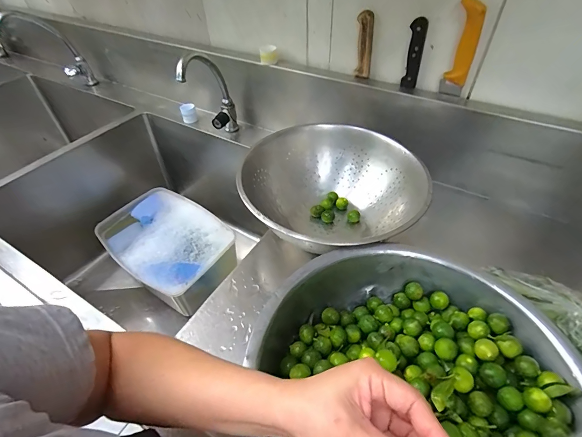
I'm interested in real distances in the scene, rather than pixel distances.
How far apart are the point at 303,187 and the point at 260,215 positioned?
23.5cm

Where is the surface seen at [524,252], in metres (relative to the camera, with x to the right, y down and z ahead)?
(0.504, 0.074, 0.702)

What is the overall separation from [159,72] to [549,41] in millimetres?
1016

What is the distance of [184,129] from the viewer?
1.018 meters

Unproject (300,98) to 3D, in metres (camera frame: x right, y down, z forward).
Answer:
(0.026, -0.314, 0.852)

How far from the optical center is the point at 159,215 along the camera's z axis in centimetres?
99.1

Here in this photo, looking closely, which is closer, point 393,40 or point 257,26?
point 393,40

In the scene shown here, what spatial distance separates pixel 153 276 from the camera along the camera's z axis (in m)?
0.820

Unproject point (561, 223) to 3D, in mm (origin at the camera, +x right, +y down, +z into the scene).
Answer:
(544, 9, 654)

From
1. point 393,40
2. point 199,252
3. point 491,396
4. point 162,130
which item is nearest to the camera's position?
point 491,396

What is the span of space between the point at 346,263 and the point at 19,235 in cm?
89.9

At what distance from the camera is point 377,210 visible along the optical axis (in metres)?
0.647

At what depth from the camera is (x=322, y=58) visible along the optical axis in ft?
2.417

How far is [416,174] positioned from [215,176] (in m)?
0.778

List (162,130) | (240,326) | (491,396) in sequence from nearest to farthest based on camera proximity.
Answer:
(491,396), (240,326), (162,130)

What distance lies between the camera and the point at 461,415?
1.172 feet

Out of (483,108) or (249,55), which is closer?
(483,108)

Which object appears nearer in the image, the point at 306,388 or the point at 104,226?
the point at 306,388

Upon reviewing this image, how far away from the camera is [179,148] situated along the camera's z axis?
1.133 m

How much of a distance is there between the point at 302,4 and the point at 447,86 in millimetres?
351

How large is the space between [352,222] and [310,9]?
1.501ft

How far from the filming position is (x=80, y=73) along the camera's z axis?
1.141m

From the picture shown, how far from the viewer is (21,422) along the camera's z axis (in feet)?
0.544
